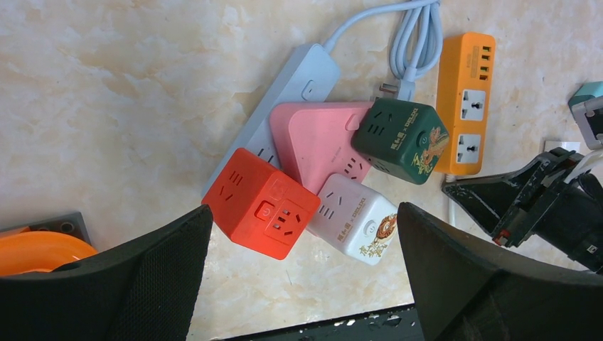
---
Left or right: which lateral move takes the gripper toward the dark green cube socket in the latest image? right
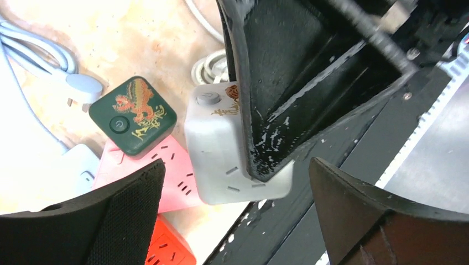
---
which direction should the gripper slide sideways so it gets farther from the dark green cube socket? right
